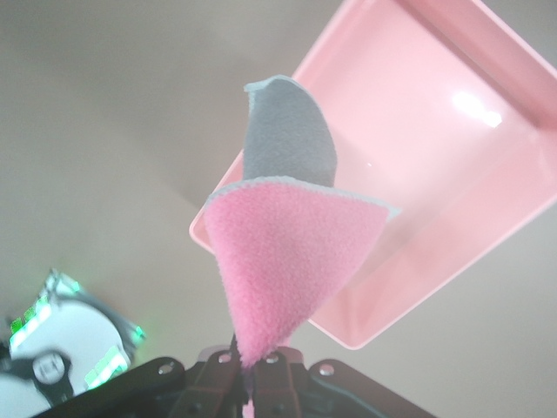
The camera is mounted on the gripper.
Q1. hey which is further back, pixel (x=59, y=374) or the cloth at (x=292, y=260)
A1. Looks like pixel (x=59, y=374).

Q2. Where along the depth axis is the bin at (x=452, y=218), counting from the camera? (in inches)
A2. Approximately 15.1 in.

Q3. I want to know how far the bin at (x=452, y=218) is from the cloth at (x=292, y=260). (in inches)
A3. Straight line: 12.2 in.

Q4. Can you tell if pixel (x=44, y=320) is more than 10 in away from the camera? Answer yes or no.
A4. Yes

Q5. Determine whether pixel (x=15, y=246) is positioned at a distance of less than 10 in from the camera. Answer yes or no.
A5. No

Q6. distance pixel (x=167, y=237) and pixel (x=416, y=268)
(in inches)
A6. ~13.5 in

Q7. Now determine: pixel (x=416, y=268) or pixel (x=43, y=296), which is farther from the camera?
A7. My answer is pixel (x=43, y=296).

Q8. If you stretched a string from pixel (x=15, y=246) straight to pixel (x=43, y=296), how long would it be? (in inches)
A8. My estimate is 4.0 in.

